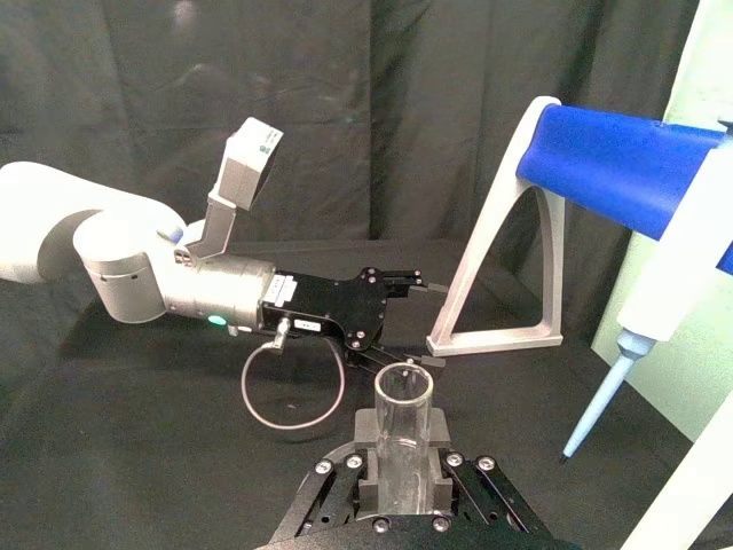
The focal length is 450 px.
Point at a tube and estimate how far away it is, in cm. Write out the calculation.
Pixel: (403, 384)
Endpoints: (378, 438), (428, 438)
Size in the image = 428 - 378 = 50 px
Actual size ~ 1.5 cm
Depth = focal length * actual size / size in the image = 450 * 1.5 / 50 = 13.5 cm
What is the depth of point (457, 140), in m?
0.76
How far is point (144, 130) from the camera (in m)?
0.70
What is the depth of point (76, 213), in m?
0.37
